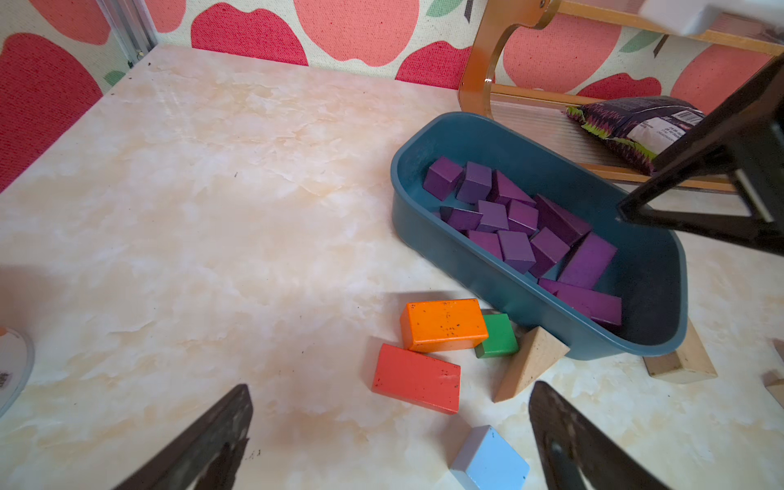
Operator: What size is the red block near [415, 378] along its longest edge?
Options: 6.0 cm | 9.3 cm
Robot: 6.0 cm
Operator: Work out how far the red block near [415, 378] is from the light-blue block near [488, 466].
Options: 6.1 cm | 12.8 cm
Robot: 6.1 cm
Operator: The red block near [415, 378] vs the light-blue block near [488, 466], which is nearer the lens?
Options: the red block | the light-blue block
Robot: the light-blue block
